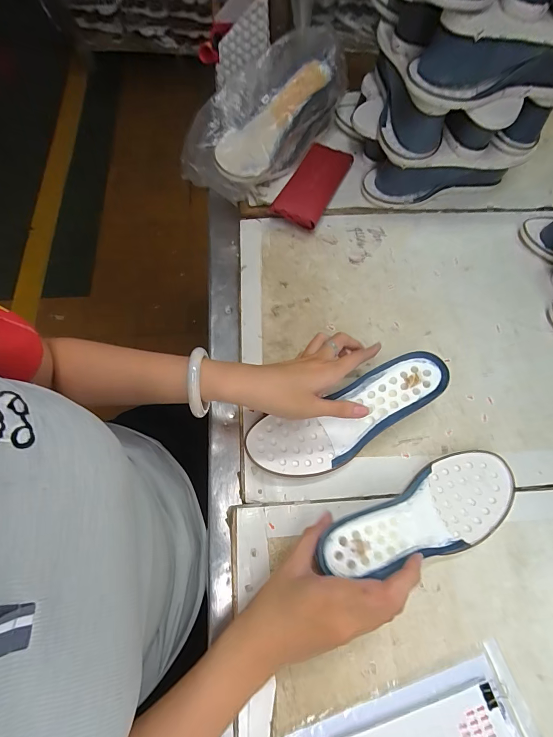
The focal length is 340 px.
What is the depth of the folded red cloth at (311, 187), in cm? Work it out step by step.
Edges: (333, 148), (288, 222)
Real size ≈ 13.6 cm
Apparent size = sqrt((333 - 288)^2 + (222 - 148)^2) = 87 px
Distance = focal length * real size / apparent size = 340 * 13.6 / 87 = 53.1 cm
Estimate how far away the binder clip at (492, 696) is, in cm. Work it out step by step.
Edges: (488, 682), (498, 708)
Real size ≈ 2.6 cm
Apparent size = sqrt((498 - 488)^2 + (708 - 682)^2) = 28 px
Distance = focal length * real size / apparent size = 340 * 2.6 / 28 = 31.6 cm
